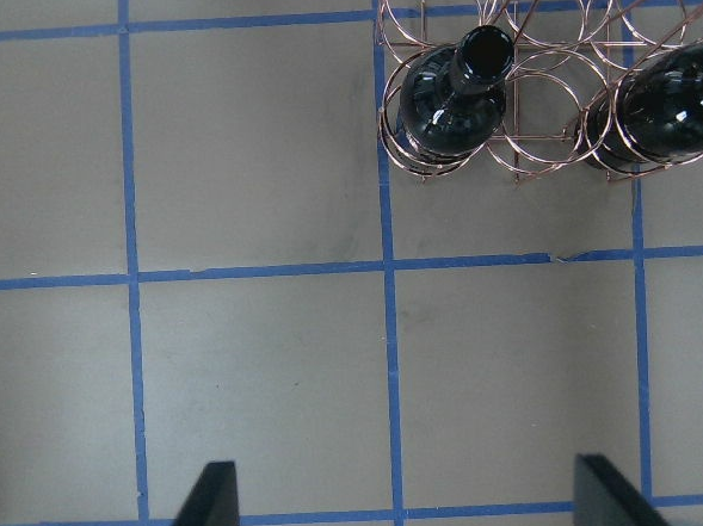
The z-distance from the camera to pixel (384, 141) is 47.8 centimeters.
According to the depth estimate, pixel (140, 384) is 53.2 centimeters from the camera.
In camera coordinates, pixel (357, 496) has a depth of 52.7 centimeters.
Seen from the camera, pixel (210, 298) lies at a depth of 52.9 centimeters.
